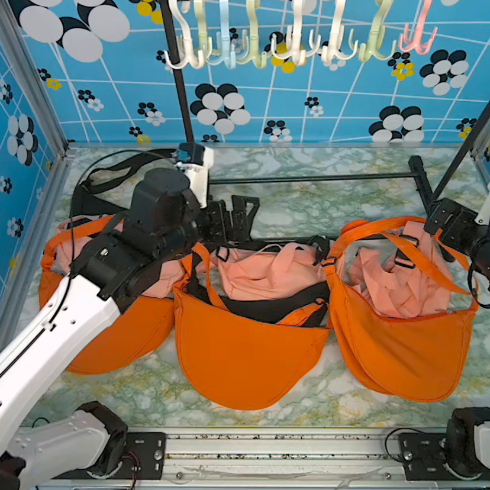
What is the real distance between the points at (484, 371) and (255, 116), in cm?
78.8
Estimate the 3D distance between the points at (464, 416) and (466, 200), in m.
0.582
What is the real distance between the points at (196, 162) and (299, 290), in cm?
42.3
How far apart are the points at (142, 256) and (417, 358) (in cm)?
57.1
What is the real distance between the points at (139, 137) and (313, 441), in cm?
87.3
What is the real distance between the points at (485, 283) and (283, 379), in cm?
50.5
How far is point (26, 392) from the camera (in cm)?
42.0
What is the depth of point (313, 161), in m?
1.194
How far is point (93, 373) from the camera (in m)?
0.843
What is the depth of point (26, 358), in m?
0.429
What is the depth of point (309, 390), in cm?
82.5
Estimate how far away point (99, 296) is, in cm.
47.1
